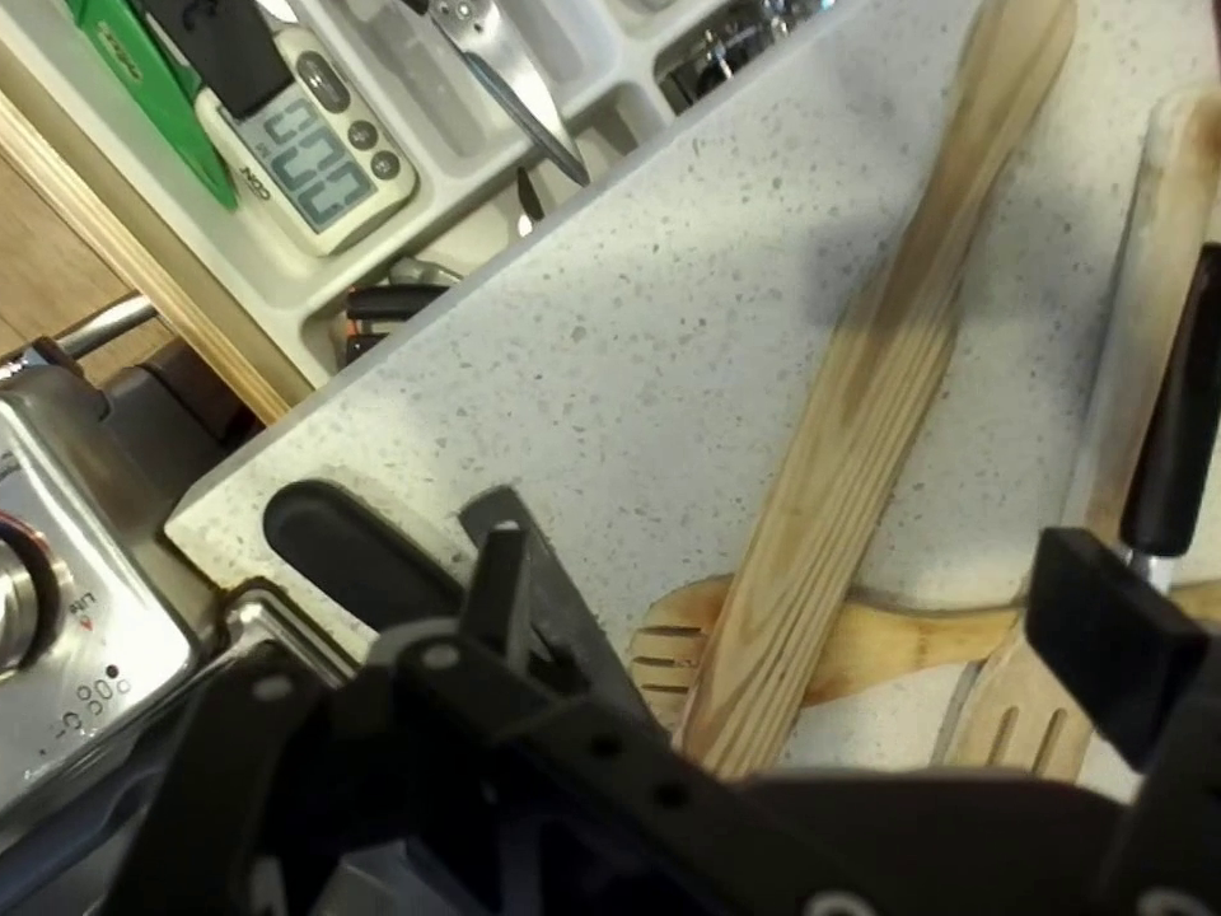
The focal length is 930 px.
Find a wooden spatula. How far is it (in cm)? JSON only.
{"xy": [903, 641], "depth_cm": 35.8}
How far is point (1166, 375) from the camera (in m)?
0.331
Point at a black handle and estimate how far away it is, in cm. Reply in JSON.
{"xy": [350, 546], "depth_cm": 29.5}
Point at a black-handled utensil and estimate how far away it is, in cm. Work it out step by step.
Position in the image: (1184, 409)
Edge pixels: (1158, 400), (1219, 417)
Size in the image = √((1219 - 1158)² + (417 - 400)²) = 63 px
Real size ≈ 2.2 cm
Depth = focal length · real size / size in the image = 930 · 2.2 / 63 = 32.5 cm
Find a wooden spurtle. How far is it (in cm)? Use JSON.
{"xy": [859, 419], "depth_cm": 31.7}
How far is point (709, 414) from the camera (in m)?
0.318
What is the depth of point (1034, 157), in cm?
30.4
